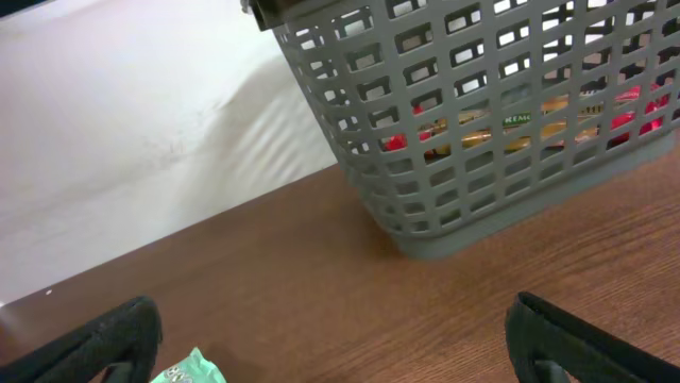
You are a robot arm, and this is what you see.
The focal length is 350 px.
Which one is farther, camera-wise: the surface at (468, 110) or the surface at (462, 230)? the surface at (462, 230)
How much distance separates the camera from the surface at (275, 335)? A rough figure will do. roughly 335 mm
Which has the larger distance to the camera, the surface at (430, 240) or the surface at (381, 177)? the surface at (430, 240)
